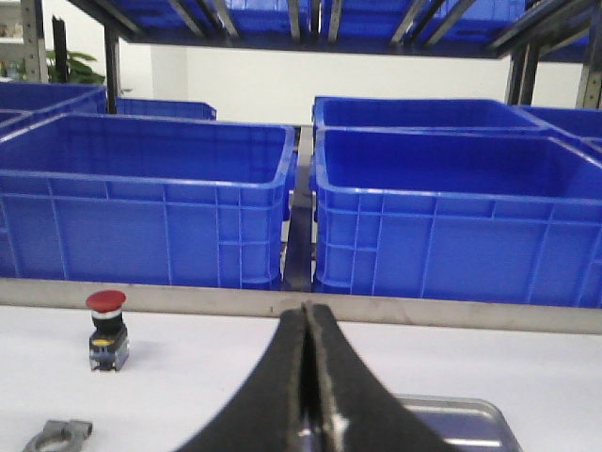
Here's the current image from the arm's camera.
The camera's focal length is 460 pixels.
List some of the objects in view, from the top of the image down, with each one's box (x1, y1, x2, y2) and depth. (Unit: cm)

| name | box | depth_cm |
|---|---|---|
| blue plastic bin | [0, 83, 106, 121] | 113.3 |
| blue plastic bin | [314, 97, 545, 134] | 109.0 |
| blue plastic bin | [521, 106, 602, 137] | 104.1 |
| blue plastic bin | [0, 115, 296, 289] | 56.3 |
| blue plastic bin | [312, 130, 602, 308] | 55.1 |
| gray tray | [396, 396, 522, 452] | 41.9 |

